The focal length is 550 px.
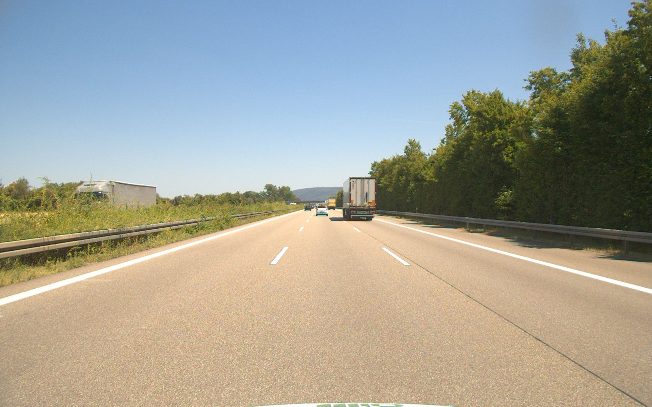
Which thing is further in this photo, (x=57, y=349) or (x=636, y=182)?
(x=636, y=182)

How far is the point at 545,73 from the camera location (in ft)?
103

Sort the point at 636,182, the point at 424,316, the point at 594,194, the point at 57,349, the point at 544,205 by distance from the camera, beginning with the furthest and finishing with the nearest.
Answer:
the point at 544,205 > the point at 594,194 > the point at 636,182 > the point at 424,316 > the point at 57,349

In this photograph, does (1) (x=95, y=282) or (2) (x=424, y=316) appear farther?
(1) (x=95, y=282)

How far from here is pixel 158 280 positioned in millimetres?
10901

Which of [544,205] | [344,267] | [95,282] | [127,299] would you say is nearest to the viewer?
[127,299]

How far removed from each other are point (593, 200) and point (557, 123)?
4.81m

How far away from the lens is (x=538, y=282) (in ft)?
36.1

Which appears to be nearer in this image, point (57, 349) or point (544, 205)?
point (57, 349)

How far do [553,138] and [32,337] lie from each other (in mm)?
26537

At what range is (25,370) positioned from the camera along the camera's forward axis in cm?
499

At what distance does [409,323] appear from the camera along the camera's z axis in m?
7.03

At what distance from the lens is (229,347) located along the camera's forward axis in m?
5.88

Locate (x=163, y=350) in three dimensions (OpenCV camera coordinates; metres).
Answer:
(-1.76, 1.50, 5.75)

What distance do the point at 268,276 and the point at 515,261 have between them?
7391mm

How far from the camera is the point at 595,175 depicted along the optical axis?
24622 mm

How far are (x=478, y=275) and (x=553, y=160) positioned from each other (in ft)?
58.8

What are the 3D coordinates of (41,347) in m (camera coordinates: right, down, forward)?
(-3.06, 1.48, 5.77)

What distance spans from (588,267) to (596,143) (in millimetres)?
11800

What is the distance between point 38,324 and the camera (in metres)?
7.02

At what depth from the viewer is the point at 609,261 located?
15.4m

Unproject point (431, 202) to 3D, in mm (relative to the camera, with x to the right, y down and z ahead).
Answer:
(11086, 269, 60703)

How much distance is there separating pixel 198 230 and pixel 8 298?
19.4 metres
